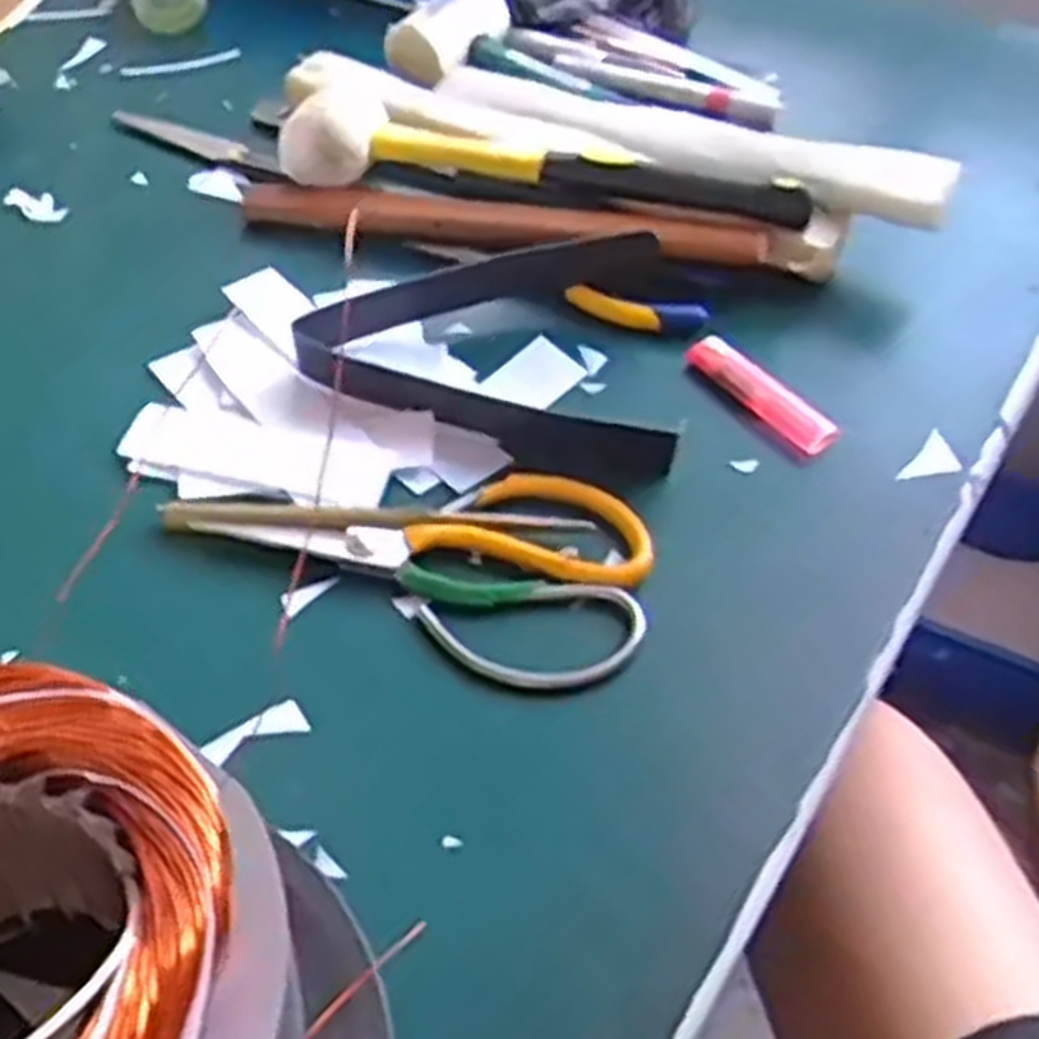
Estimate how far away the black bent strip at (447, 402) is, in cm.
56.6
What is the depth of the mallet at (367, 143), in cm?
62.8
